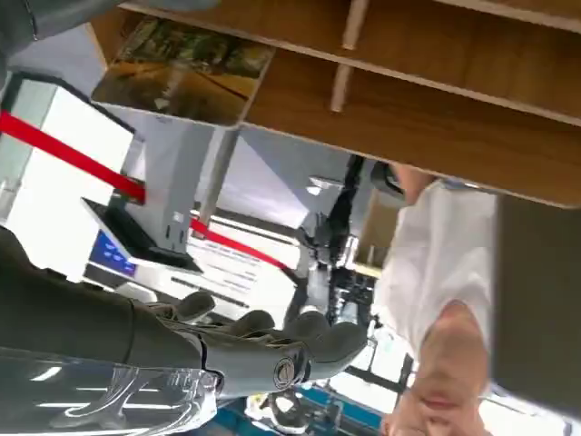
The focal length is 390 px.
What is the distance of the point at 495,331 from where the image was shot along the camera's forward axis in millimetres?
151

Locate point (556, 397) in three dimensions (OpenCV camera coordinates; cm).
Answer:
(8.7, 5.9, 13.6)

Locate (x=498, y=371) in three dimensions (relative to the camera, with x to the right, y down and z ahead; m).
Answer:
(0.072, 0.054, 0.142)

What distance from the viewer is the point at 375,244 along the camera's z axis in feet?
8.48

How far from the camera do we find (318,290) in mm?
1850

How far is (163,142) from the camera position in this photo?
1382mm

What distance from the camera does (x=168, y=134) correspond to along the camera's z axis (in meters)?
1.38

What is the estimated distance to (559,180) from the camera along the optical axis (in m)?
0.15

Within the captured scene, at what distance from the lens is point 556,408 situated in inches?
5.28

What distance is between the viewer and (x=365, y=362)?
7.89 meters

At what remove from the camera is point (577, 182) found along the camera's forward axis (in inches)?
5.85
